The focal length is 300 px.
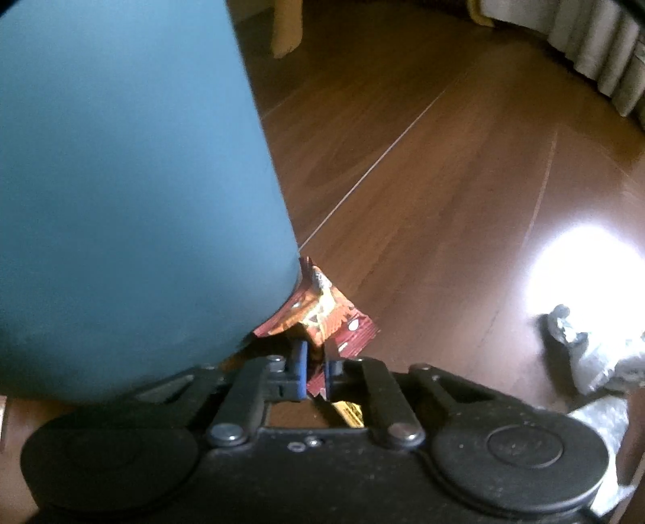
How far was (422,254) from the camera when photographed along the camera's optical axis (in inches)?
7.88

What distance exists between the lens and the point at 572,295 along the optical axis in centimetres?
16.7

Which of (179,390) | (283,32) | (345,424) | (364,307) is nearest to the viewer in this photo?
(179,390)

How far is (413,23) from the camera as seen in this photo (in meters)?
0.362

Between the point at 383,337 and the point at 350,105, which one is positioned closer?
the point at 383,337

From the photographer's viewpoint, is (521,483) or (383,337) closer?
(521,483)

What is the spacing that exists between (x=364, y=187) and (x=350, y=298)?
9.1cm

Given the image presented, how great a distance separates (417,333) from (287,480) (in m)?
0.156

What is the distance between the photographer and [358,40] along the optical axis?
13.55 inches

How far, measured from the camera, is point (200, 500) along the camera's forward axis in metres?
0.034

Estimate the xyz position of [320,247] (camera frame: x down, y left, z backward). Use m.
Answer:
(-0.013, -0.004, -0.211)

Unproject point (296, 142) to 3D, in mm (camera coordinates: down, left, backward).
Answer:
(-115, 17, -262)

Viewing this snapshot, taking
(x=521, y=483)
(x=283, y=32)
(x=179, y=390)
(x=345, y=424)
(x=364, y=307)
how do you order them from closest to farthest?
1. (x=521, y=483)
2. (x=179, y=390)
3. (x=345, y=424)
4. (x=364, y=307)
5. (x=283, y=32)

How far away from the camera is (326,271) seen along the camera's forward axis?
0.664 ft

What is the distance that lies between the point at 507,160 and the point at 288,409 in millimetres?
274

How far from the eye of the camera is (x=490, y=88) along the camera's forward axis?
27.2 cm

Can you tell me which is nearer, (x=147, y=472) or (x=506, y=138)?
(x=147, y=472)

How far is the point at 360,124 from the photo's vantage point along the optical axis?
260mm

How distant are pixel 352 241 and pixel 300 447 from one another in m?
0.170

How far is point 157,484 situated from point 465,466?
54 mm

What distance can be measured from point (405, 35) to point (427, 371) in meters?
0.473

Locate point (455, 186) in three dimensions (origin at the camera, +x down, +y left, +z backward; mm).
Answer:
(-65, -113, -219)

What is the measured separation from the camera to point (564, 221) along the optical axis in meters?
0.193
